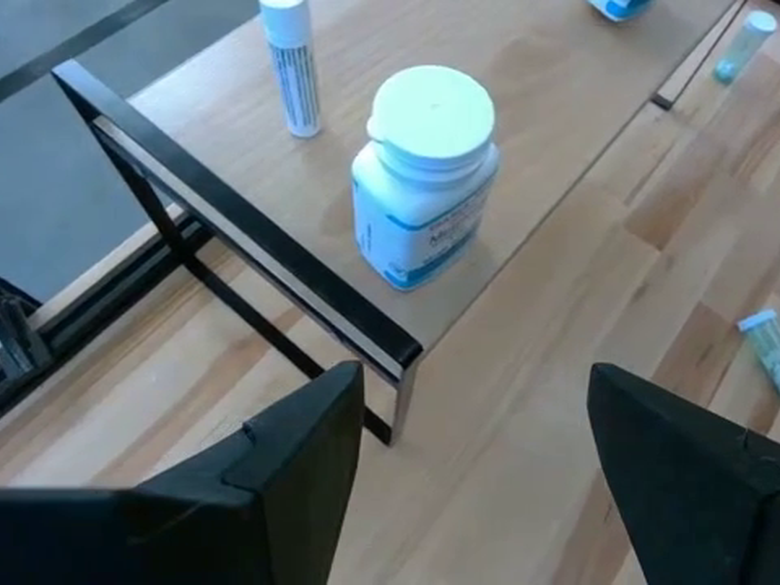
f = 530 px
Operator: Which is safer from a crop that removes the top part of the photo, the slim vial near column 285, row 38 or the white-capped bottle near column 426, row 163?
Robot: The white-capped bottle.
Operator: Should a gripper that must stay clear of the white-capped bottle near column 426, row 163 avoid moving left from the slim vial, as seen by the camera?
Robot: No.
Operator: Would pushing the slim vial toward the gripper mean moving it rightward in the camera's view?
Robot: Yes.
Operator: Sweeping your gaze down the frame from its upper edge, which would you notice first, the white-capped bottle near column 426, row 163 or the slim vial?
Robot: The slim vial.
